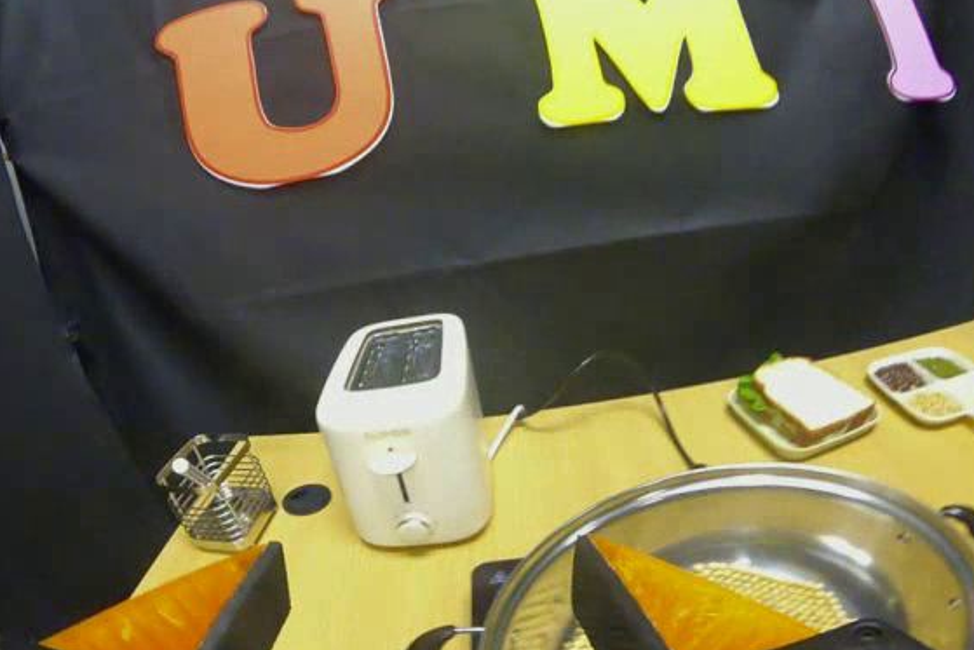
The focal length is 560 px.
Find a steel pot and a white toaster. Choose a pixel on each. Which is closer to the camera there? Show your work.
Steel pot: pixel (687, 521), depth ≈ 29.2 cm
White toaster: pixel (399, 399), depth ≈ 40.4 cm
Depths: 29.2 < 40.4
Closer to the camera: steel pot
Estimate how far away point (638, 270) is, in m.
0.661
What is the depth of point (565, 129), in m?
0.609
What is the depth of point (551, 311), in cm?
68.2
